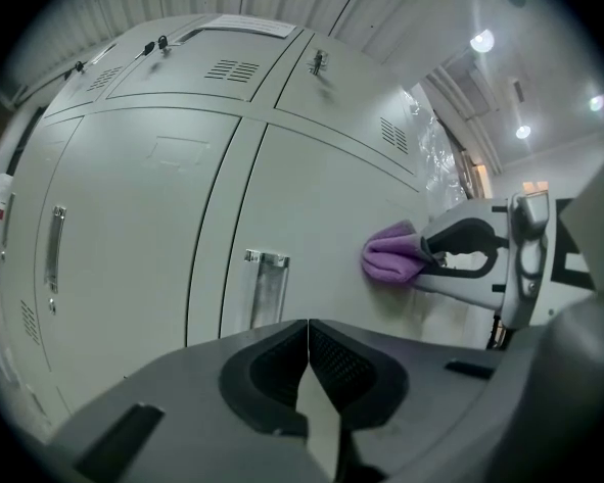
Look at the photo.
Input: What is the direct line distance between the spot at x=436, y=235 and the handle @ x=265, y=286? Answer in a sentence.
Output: The 3D distance between the spot at x=436, y=235 and the handle @ x=265, y=286 comes to 178 millimetres.
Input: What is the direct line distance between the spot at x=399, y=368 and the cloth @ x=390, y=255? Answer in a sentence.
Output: The 3D distance between the spot at x=399, y=368 and the cloth @ x=390, y=255 comes to 114 millimetres.
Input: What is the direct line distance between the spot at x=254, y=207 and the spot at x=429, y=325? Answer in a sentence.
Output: The 3D distance between the spot at x=254, y=207 and the spot at x=429, y=325 comes to 347 millimetres.
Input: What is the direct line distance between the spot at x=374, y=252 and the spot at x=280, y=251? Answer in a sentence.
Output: The 3D distance between the spot at x=374, y=252 and the spot at x=280, y=251 comes to 98 millimetres.
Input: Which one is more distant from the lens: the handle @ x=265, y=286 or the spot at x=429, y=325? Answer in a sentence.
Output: Of the handle @ x=265, y=286 and the spot at x=429, y=325, the one with the larger depth is the spot at x=429, y=325.
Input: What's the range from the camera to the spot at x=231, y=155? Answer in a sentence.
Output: The spot at x=231, y=155 sits 138 millimetres from the camera.
